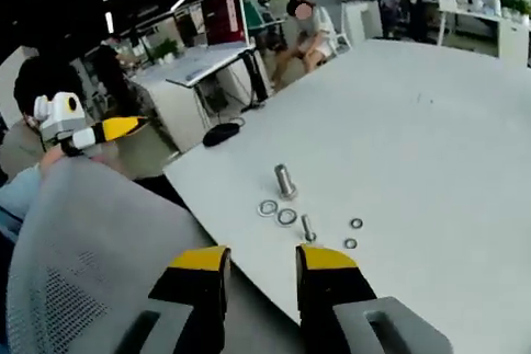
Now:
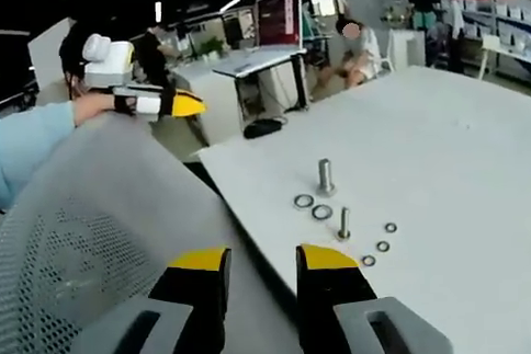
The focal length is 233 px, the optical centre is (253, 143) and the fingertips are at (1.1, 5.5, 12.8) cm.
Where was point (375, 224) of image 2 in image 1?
[340, 221]
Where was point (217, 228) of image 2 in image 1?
[191, 243]
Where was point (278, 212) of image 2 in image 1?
[245, 221]
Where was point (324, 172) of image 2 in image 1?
[282, 178]
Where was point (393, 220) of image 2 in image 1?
[358, 215]
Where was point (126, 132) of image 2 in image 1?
[88, 171]
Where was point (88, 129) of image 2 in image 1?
[54, 181]
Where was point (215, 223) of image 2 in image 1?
[188, 238]
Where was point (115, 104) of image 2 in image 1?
[63, 149]
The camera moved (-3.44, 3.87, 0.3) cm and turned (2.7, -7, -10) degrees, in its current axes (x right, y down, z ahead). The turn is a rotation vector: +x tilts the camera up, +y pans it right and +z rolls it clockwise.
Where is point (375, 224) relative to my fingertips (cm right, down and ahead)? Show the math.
Match in image 1: (340, 221)
Lens distortion: too large to triangulate
Depth ≈ 29.7 cm
Right of the camera ≈ 18.2 cm
Down from the camera ≈ 12.0 cm
From the fingertips = (right, down, depth) - fingertips = (18.2, 12.0, 29.7) - (1.1, 5.5, 12.8) = (17.1, 6.5, 16.9) cm
Between the fingers? no
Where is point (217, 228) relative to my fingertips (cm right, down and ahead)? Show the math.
Match in image 1: (191, 243)
Lens distortion: too large to triangulate
Depth ≈ 35.4 cm
Right of the camera ≈ -5.7 cm
Down from the camera ≈ 13.7 cm
From the fingertips = (right, down, depth) - fingertips = (-5.7, 13.7, 35.4) - (1.1, 5.5, 12.8) = (-6.8, 8.2, 22.6) cm
Between the fingers? no
